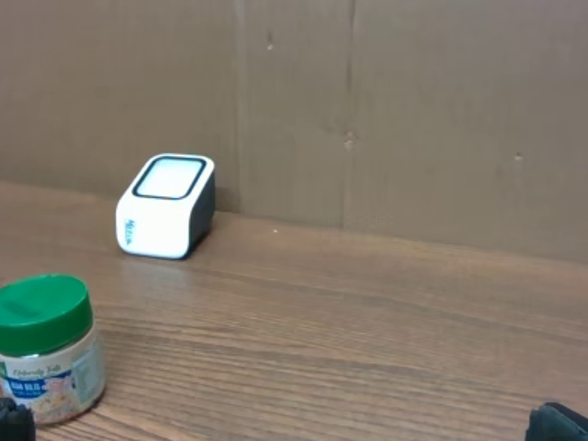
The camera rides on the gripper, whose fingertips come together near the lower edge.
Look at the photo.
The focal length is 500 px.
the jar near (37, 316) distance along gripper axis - 0.193 m
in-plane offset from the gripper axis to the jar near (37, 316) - left by 0.159 m; down by 0.101 m
